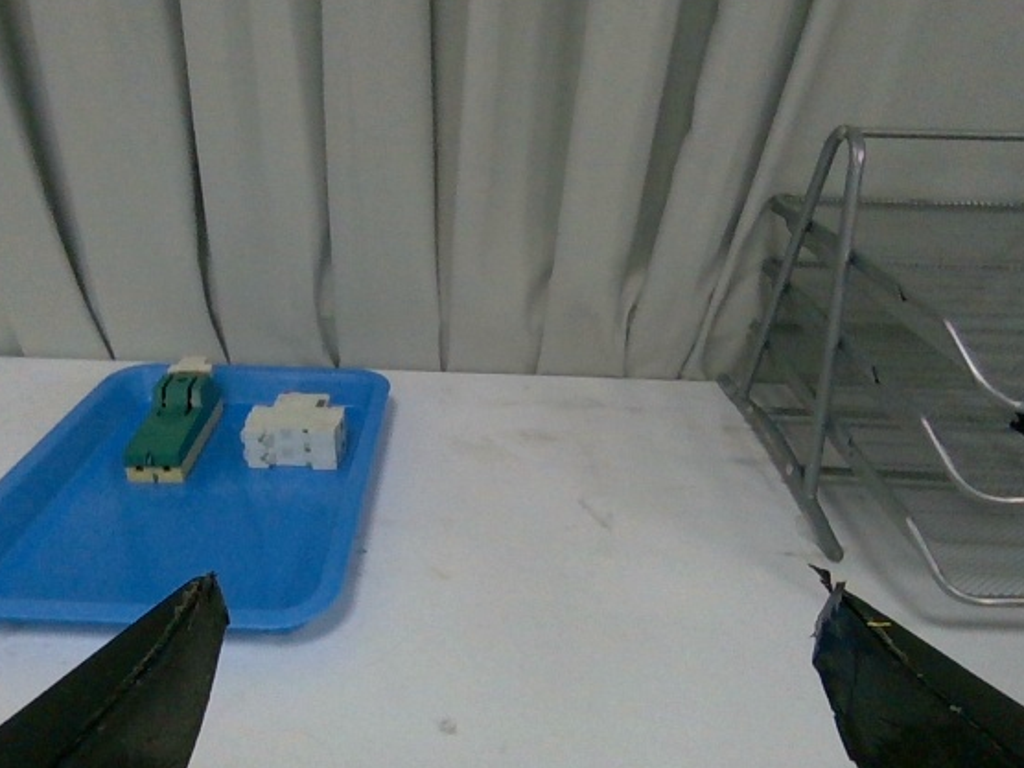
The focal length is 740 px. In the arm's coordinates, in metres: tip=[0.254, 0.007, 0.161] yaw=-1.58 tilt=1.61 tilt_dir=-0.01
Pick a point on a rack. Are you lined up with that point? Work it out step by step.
Rack: pixel (938, 349)
Where the gripper would land if lowered straight down: below the picture
Gap right in the picture ~ 0.264 m
Gap up in the picture ~ 0.295 m
Picture right, in the arm's axes = (cos(yaw), sin(yaw)) = (cos(-1.58), sin(-1.58)) = (-0.009, -1.000)
Picture up, in the arm's axes = (-sin(yaw), cos(yaw)) = (1.000, -0.009)
Move = gap right * picture right + gap up * picture up = 0.264 * (-0.009, -1.000) + 0.295 * (1.000, -0.009) = (0.293, -0.267) m
Goal = tip + move = (0.254, 0.007) + (0.293, -0.267) = (0.547, -0.260) m
Distance to move = sqrt(0.293**2 + (-0.267)**2) = 0.396 m
Lined up (within 0.02 m)? 0.396 >= 0.02, so no
